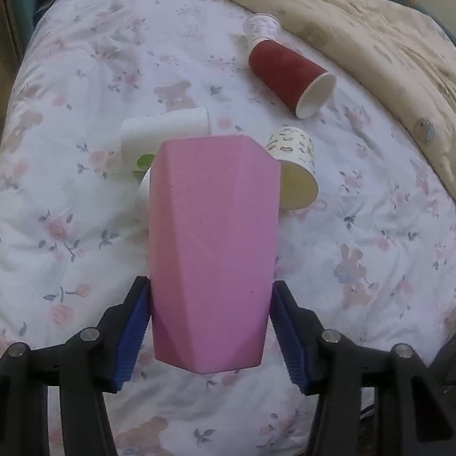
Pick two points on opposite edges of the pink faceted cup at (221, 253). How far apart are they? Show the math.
Physical size ≈ 5.4 cm
Endpoints: (148, 251), (275, 256)
Apparent size = sqrt((275 - 148)^2 + (256 - 251)^2) = 127 px
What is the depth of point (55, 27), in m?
0.299
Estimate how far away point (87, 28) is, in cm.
32.2
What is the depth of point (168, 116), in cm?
22.3
